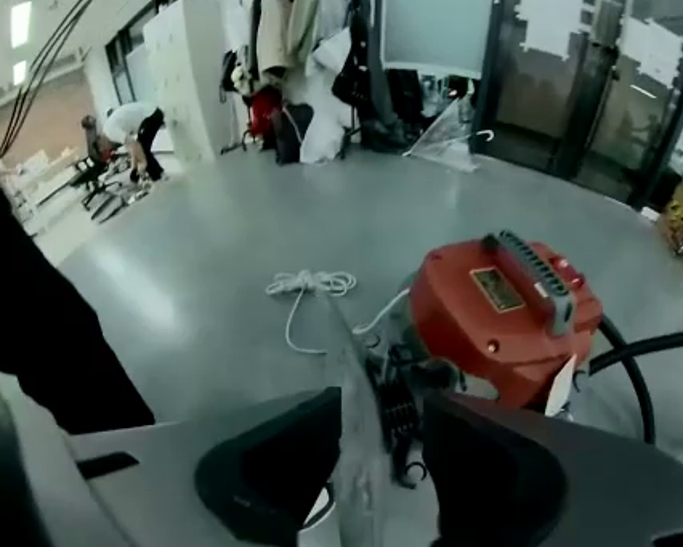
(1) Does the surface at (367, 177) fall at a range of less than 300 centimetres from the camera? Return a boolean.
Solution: True
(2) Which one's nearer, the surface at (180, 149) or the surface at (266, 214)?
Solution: The surface at (266, 214)
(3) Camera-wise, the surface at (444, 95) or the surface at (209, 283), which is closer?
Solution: The surface at (209, 283)
